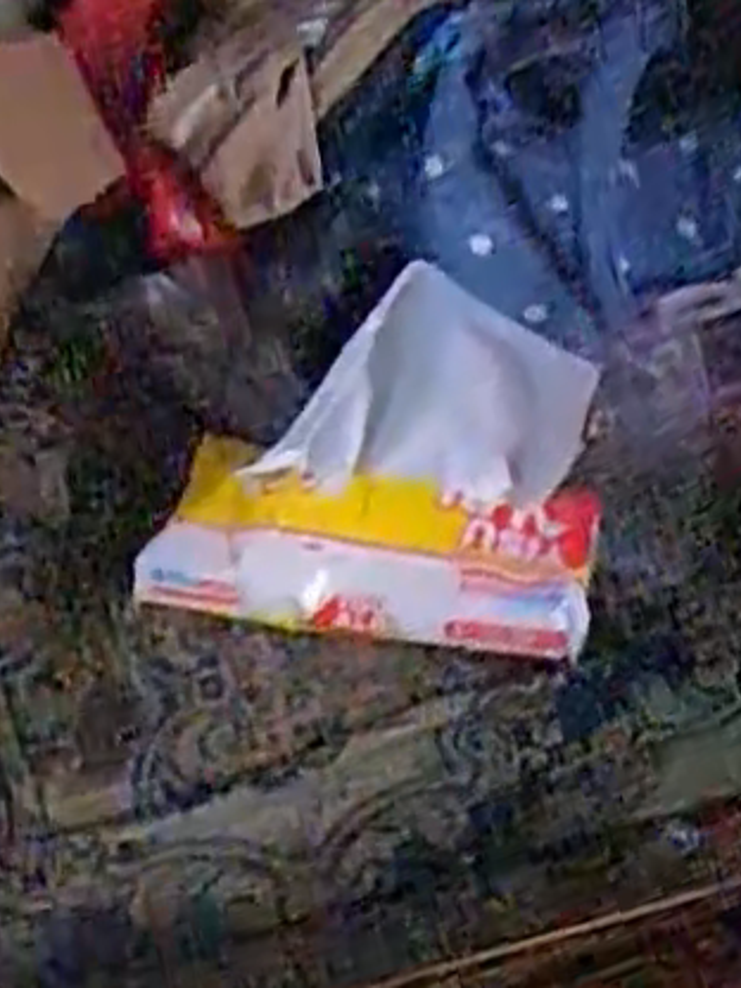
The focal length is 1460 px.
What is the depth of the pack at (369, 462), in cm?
57.7
